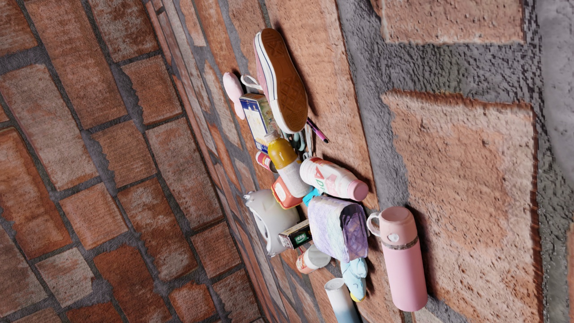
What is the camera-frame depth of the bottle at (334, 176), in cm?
89.2
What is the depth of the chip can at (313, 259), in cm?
129.5
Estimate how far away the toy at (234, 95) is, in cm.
136.8
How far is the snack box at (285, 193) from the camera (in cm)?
120.7
